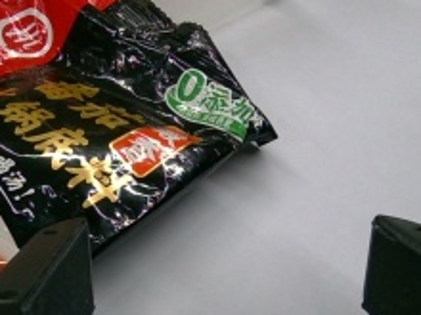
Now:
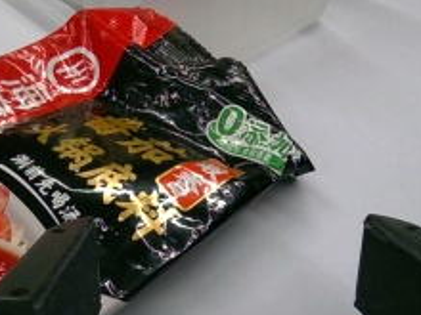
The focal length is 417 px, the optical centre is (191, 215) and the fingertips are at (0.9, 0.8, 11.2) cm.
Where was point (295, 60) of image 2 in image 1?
[260, 30]
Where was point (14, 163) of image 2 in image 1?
out of view
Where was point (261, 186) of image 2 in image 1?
[221, 153]
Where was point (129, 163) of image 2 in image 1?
[81, 128]
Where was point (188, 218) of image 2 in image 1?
[144, 185]
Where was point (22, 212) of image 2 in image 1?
out of view
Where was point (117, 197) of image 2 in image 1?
[67, 163]
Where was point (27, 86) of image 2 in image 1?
out of view
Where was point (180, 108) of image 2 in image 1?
[138, 73]
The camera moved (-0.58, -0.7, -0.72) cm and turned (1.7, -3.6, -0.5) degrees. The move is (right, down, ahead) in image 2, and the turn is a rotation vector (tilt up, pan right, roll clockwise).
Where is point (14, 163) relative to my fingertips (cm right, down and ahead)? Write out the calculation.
Match in image 1: out of view, so can't triangulate
Estimated depth ~ 14.8 cm
Right of the camera = (x - centre x) * depth / focal length = (14 - 191) * 14.8 / 417 = -6.3 cm
Down from the camera = (y - centre y) * depth / focal length = (163 - 215) * 14.8 / 417 = -1.8 cm
From the fingertips = (right, down, depth) - fingertips = (-6.3, -1.8, 14.8) - (0.9, 0.8, 11.2) = (-7.2, -2.6, 3.6) cm
Is that point where the fingertips would close? no
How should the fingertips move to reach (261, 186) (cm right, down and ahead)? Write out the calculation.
Match in image 1: (221, 153)
Lens distortion: small
With the camera's turn undone = (221, 153) rotated by (-1.7, 3.6, 0.5) degrees = (248, 166)
Disparity in y = 166 - 186 = -20 px
Pixels from centre = 166 - 215 = -49 px
Depth = (focal length * move down - pixels from centre * move ahead) / disparity = (417 * (-0.7) - (-49) * (-0.72)) / (-20) = (-291.9 - 35.28) / (-20) = -327.18 / (-20) = 16.4 cm
Right of the camera = (x - centre x) * depth / focal length = (261 - 191) * 16.4 / 417 = 2.8 cm
Down from the camera = (y - centre y) * depth / focal length = (186 - 215) * 16.4 / 417 = -1.1 cm
From the fingertips = (right, down, depth) - fingertips = (2.8, -1.1, 16.4) - (0.9, 0.8, 11.2) = (1.9, -1.9, 5.2) cm
Is that point where the fingertips would close? no
